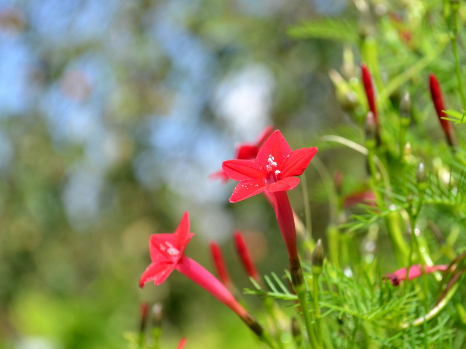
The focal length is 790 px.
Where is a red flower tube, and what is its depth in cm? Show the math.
Location: (275, 185)
Edges: (264, 143), (297, 284)
Apparent size = √((297 - 264)² + (284 - 143)²) = 145 px
Actual size ≈ 3.3 cm
Depth = focal length · actual size / apparent size = 790 · 3.3 / 145 = 18.0 cm
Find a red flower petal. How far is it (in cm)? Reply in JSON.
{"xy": [244, 169], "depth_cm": 18.0}
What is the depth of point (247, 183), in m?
0.179
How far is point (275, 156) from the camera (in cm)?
18.2
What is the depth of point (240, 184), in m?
0.178
